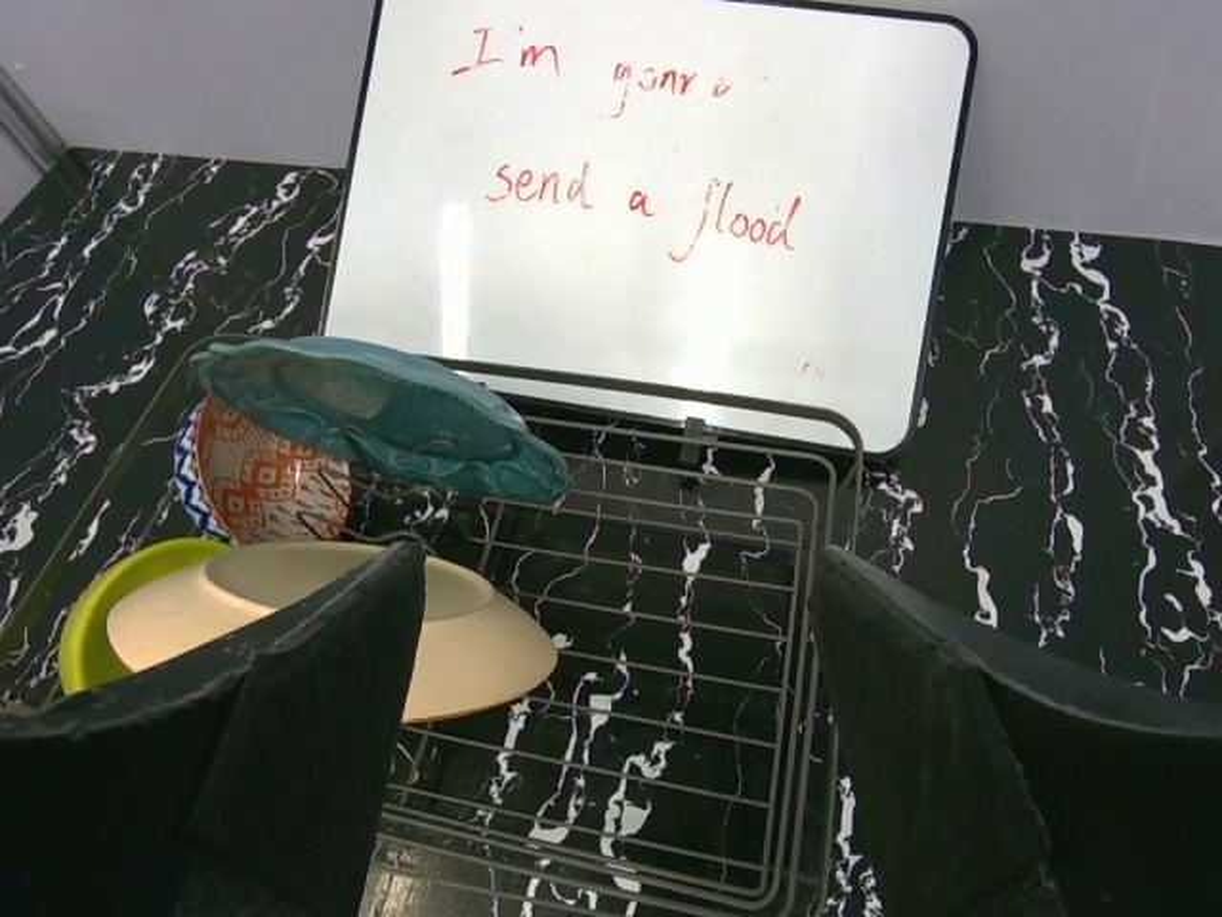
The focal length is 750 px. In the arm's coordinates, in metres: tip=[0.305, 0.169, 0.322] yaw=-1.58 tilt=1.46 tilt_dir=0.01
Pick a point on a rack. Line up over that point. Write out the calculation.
Rack: at (659, 782)
Where the gripper would land: (675, 813)
Offset right in the image ≈ -0.008 m
Offset up in the image ≈ 0.016 m
Image right, in the arm's axes = (cos(yaw), sin(yaw)) = (cos(-1.58), sin(-1.58)) = (-0.009, -1.000)
Image up, in the arm's axes = (-sin(yaw), cos(yaw)) = (1.000, -0.009)
Move = offset right · image right + offset up · image up = -0.008 · (-0.009, -1.000) + 0.016 · (1.000, -0.009) = (0.016, 0.008) m
Target = tip + move = (0.305, 0.169) + (0.016, 0.008) = (0.321, 0.177) m
Length of the move = √(0.016² + 0.008²) = 0.018 m
Already lined up (within 0.02 m)? 0.018 < 0.02, so yes
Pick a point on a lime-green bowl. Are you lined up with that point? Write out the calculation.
Lime-green bowl: at (90, 663)
Where the gripper would land: (675, 813)
Offset right in the image ≈ -0.266 m
Offset up in the image ≈ 0.049 m
Image right, in the arm's axes = (cos(yaw), sin(yaw)) = (cos(-1.58), sin(-1.58)) = (-0.009, -1.000)
Image up, in the arm's axes = (-sin(yaw), cos(yaw)) = (1.000, -0.009)
Move = offset right · image right + offset up · image up = -0.266 · (-0.009, -1.000) + 0.049 · (1.000, -0.009) = (0.051, 0.266) m
Target = tip + move = (0.305, 0.169) + (0.051, 0.266) = (0.356, 0.435) m
Length of the move = √(0.051² + 0.266²) = 0.271 m
Lined up (within 0.02 m)? 0.271 ≥ 0.02, so no
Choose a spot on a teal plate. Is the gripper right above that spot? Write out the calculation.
Teal plate: at (384, 409)
Where the gripper would land: (675, 813)
Offset right in the image ≈ -0.156 m
Offset up in the image ≈ 0.202 m
Image right, in the arm's axes = (cos(yaw), sin(yaw)) = (cos(-1.58), sin(-1.58)) = (-0.009, -1.000)
Image up, in the arm's axes = (-sin(yaw), cos(yaw)) = (1.000, -0.009)
Move = offset right · image right + offset up · image up = -0.156 · (-0.009, -1.000) + 0.202 · (1.000, -0.009) = (0.203, 0.154) m
Target = tip + move = (0.305, 0.169) + (0.203, 0.154) = (0.508, 0.323) m
Length of the move = √(0.203² + 0.154²) = 0.255 m
Lined up (within 0.02 m)? 0.255 ≥ 0.02, so no
